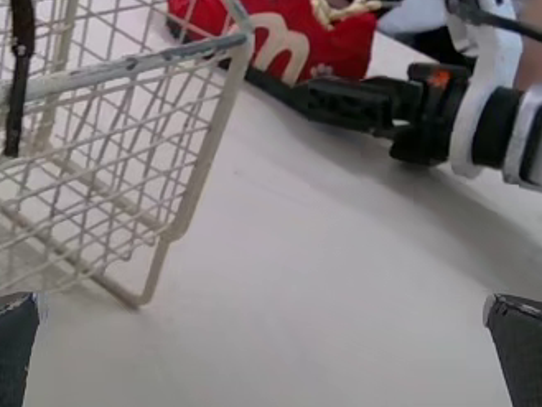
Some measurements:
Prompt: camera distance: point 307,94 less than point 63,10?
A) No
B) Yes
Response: A

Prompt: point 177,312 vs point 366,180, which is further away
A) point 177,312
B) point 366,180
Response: B

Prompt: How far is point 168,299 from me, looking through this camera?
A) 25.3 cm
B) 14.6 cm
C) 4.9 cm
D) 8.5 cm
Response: A

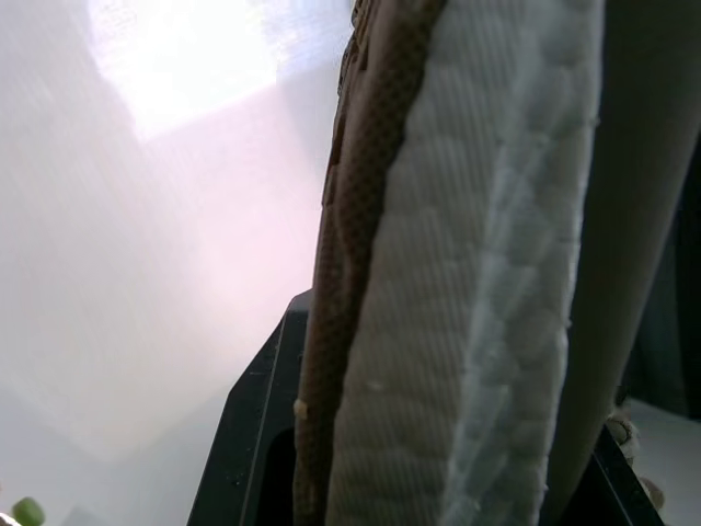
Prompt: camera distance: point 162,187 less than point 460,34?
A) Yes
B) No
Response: B

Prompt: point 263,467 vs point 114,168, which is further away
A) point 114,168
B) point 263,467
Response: A

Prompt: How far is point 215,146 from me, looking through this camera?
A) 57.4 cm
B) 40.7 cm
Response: A

